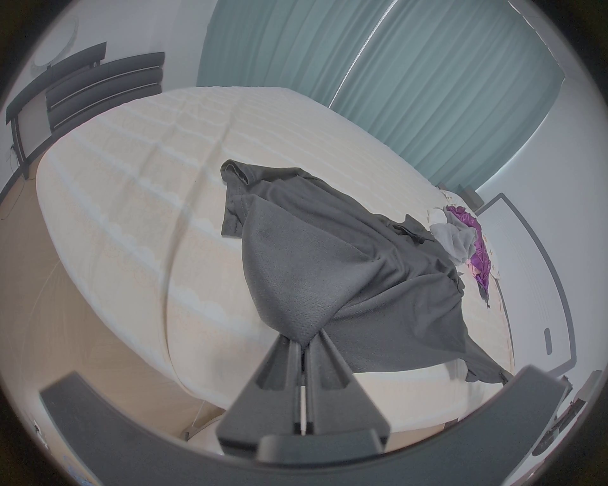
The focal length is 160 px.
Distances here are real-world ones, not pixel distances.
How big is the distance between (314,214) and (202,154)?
0.704ft

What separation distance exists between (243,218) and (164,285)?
0.113 metres

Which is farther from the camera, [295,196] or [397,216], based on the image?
[397,216]

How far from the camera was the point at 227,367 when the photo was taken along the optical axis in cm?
11.0

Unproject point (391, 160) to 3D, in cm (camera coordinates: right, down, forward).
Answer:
(47.8, -44.5, 77.1)

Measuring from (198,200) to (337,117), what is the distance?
1066 millimetres

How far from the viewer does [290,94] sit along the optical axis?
83.2cm

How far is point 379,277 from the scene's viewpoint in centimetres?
21.4

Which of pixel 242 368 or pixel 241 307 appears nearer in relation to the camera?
pixel 242 368

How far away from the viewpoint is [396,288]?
215 millimetres

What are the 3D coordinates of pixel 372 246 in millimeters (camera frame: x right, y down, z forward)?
(112, 7, 253)

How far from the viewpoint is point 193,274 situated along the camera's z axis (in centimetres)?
14.2

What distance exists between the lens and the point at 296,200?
0.240 metres

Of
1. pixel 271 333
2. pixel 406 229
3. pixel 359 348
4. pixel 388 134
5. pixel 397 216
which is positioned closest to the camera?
pixel 271 333

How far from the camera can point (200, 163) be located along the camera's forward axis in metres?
0.219

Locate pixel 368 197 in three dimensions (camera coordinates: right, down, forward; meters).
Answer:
(0.157, -0.110, 0.375)

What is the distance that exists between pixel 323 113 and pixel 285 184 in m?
0.847

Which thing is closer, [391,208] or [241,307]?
[241,307]

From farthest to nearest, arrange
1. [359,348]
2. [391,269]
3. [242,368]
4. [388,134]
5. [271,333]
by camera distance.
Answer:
[388,134]
[391,269]
[359,348]
[271,333]
[242,368]

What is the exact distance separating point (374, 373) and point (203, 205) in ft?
0.973

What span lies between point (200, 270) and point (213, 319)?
0.050 meters

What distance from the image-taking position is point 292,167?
27.8cm

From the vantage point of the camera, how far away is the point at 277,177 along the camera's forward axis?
0.253 meters
